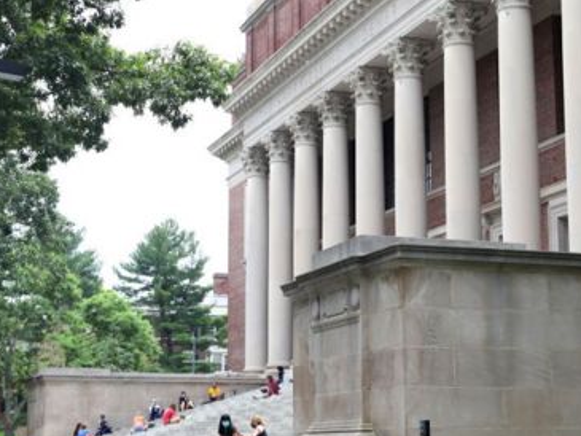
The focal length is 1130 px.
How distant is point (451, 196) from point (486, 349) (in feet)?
52.7

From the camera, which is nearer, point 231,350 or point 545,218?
point 545,218

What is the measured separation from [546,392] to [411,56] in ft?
68.8

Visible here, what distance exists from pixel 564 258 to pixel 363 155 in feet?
72.1

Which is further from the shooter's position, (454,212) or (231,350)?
(231,350)

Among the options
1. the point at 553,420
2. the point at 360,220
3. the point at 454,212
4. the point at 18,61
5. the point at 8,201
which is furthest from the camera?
the point at 8,201

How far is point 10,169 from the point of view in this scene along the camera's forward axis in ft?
154

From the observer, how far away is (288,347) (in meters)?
44.5

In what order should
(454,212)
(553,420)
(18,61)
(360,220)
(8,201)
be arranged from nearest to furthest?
1. (553,420)
2. (18,61)
3. (454,212)
4. (360,220)
5. (8,201)

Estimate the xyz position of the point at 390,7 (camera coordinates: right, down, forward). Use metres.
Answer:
(3.19, -6.72, 36.05)

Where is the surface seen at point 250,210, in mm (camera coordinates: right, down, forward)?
(-1746, -315, 49821)

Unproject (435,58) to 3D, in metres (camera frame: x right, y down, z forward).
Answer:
(5.02, -5.54, 39.20)

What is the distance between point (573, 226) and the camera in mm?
26050

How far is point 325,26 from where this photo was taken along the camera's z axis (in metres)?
40.2

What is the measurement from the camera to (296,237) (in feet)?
141

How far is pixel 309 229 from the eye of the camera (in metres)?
42.7

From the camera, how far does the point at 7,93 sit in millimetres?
20504

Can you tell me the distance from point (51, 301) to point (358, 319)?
55899 millimetres

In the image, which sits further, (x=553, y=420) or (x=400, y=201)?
(x=400, y=201)

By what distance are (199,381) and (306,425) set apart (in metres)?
25.7

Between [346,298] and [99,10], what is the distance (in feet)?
24.3

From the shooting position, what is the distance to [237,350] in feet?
177

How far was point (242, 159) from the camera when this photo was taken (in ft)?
169
